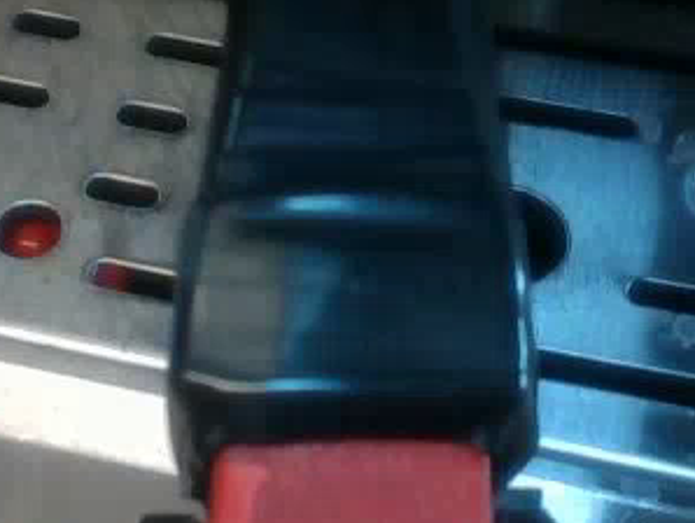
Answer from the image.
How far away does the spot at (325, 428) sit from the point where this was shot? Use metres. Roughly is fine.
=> About 0.10m.
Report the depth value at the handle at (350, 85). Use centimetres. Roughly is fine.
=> About 12cm.
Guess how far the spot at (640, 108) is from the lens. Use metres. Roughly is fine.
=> About 0.24m.
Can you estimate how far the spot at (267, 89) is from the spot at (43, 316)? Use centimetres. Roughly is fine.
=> About 11cm.
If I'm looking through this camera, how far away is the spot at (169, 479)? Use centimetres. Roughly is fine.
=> About 21cm.
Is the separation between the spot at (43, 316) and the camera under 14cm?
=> No.
